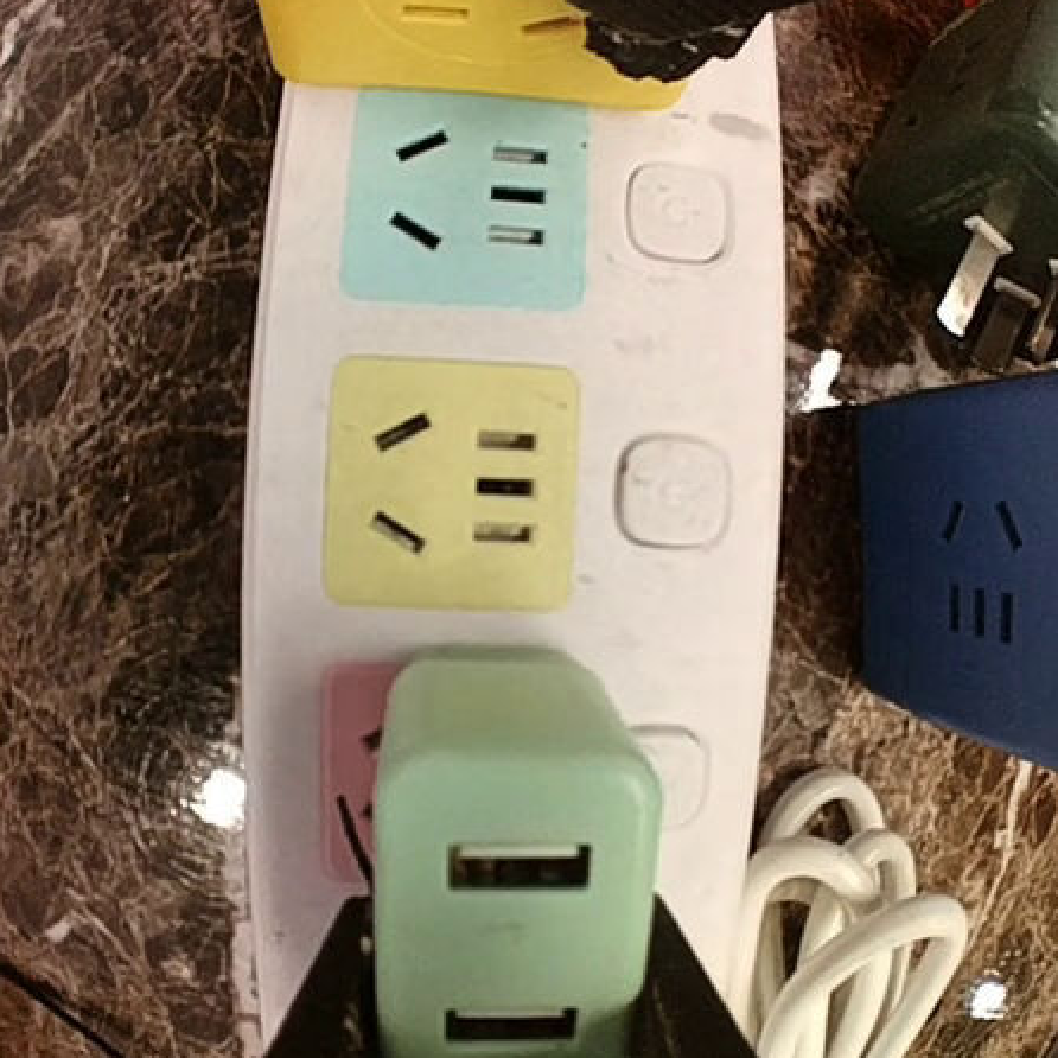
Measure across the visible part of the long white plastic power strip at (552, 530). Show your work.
Real size ≈ 7.4 cm
Edges: (247, 525), (776, 534)
Apparent size = √((776 - 247)² + (534 - 525)²) = 529 px
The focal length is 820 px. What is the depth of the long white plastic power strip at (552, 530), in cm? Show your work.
Depth = focal length · real size / apparent size = 820 · 7.4 / 529 = 11.5 cm
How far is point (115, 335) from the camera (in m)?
0.133
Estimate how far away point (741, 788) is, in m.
0.113
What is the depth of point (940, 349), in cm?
15.0
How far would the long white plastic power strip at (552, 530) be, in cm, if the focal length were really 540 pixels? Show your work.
Depth = focal length · real size / apparent size = 540 · 7.4 / 529 = 7.6 cm
